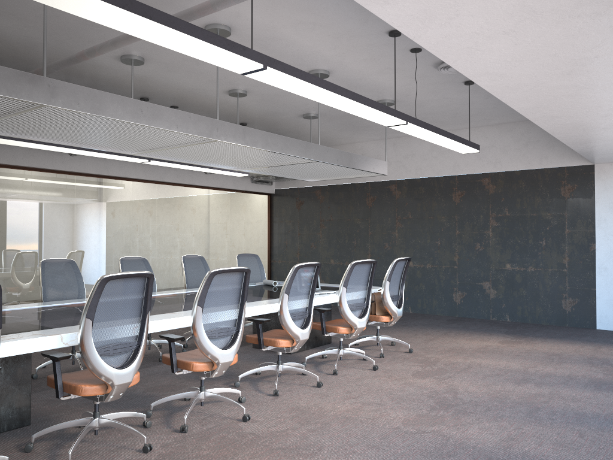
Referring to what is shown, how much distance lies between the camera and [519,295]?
29.1 ft

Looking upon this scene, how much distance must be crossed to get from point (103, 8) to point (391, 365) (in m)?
4.53

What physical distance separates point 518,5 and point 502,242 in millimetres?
6888

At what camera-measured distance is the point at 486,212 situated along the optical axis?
9208mm

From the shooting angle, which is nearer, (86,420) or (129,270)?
(86,420)

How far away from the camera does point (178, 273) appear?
10.0 m

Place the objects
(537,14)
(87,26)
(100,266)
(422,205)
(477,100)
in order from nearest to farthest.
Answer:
(537,14) → (87,26) → (477,100) → (100,266) → (422,205)

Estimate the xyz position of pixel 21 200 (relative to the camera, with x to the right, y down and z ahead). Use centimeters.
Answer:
(-417, -42, 776)

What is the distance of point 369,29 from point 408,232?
5.60 metres

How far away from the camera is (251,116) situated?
27.9 feet

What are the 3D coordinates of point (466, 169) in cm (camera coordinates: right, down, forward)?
(285, -107, 944)

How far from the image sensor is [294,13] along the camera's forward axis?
4.66 metres

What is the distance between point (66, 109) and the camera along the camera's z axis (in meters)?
3.80

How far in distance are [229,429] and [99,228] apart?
5.90m

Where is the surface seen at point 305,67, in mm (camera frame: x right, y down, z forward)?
(-17, -1870, 6107)

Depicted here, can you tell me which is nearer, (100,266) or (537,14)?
(537,14)

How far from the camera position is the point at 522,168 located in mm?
8865

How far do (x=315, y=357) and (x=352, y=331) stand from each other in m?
0.84

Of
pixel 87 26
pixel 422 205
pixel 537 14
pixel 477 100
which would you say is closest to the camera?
pixel 537 14

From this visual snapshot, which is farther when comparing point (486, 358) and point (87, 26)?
point (486, 358)

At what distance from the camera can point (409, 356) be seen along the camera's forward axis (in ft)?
20.5

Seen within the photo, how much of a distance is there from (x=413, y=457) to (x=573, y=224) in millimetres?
6365

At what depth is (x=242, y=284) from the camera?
4.13m
